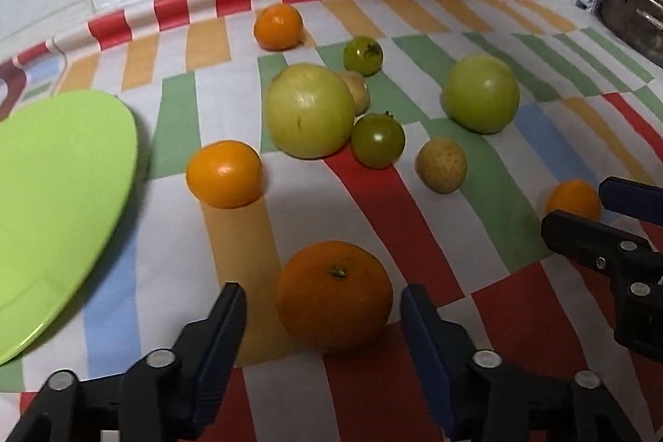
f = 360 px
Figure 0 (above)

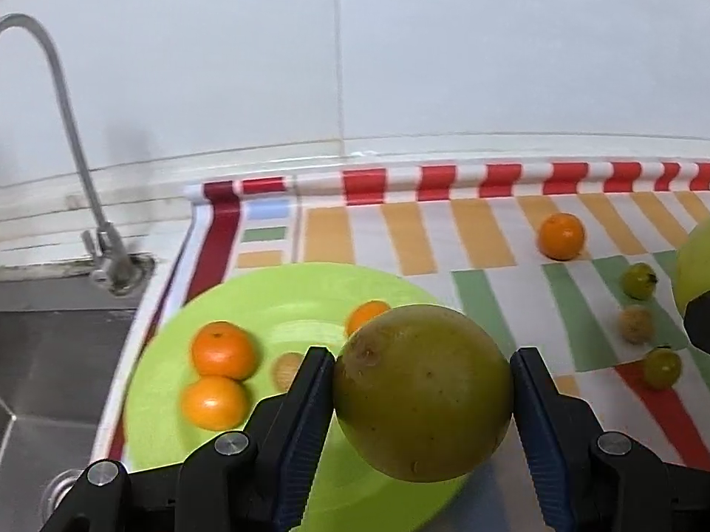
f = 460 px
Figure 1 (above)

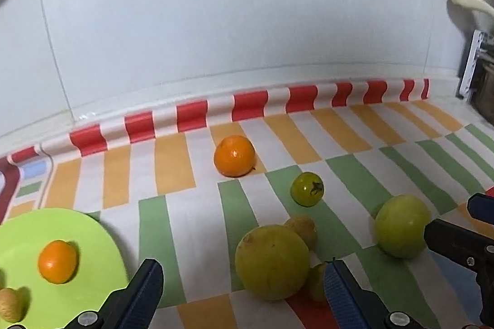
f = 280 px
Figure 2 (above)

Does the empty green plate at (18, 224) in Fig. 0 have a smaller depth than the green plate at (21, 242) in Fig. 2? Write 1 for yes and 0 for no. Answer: 1
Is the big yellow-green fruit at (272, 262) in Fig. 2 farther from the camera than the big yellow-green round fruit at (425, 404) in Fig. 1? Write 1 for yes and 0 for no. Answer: 1
